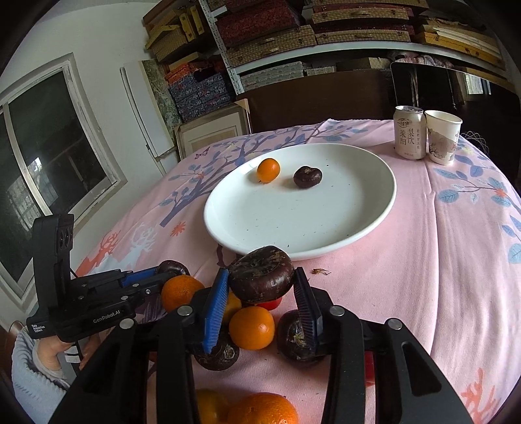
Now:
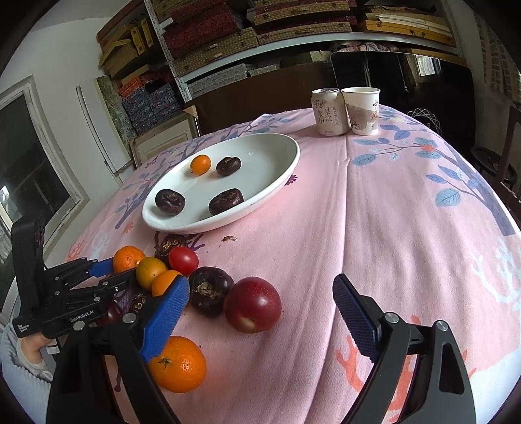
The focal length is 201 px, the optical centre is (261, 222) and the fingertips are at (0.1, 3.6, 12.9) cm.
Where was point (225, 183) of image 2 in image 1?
[304, 198]
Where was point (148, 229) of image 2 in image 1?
[209, 240]
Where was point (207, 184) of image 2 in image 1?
[280, 194]
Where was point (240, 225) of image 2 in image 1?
[331, 256]
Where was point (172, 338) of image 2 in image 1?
[267, 398]
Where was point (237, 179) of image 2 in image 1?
[318, 195]
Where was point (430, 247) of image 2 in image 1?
[501, 306]
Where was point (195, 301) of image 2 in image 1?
[288, 351]
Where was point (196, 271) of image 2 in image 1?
[292, 316]
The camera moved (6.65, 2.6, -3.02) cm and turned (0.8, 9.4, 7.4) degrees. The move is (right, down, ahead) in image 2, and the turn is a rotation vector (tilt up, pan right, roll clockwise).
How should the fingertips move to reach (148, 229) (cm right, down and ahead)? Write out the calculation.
Same point in image 1: (209, 240)
Lens distortion: too large to triangulate
Depth by eye ~ 28.8 cm
Right of the camera ~ -18.3 cm
Down from the camera ~ 1.2 cm
From the fingertips = (right, down, depth) - fingertips = (-18.3, 1.2, 28.8) - (0.1, 3.6, 12.9) = (-18.4, -2.4, 15.9) cm
Between the fingers? no
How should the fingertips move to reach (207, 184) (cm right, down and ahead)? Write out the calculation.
Same point in image 1: (280, 194)
Lens distortion: too large to triangulate
Depth by eye ~ 32.2 cm
Right of the camera ~ -9.1 cm
Down from the camera ~ -6.4 cm
From the fingertips = (right, down, depth) - fingertips = (-9.1, -6.4, 32.2) - (0.1, 3.6, 12.9) = (-9.2, -10.0, 19.3) cm
Between the fingers? no
